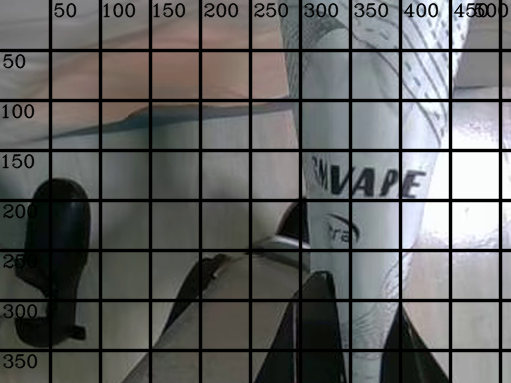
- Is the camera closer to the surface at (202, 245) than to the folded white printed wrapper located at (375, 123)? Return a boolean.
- false
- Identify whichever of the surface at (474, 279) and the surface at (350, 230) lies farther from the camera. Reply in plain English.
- It would be the surface at (474, 279).
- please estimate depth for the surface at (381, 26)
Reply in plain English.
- The camera is 6.4 centimetres from the surface at (381, 26).
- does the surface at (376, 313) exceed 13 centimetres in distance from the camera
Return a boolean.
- false
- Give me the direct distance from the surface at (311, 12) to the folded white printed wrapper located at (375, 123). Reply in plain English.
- Just about 1.6 centimetres.
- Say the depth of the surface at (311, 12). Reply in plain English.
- 6.8 centimetres.
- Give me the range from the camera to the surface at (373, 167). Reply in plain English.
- It's about 6.4 centimetres away.
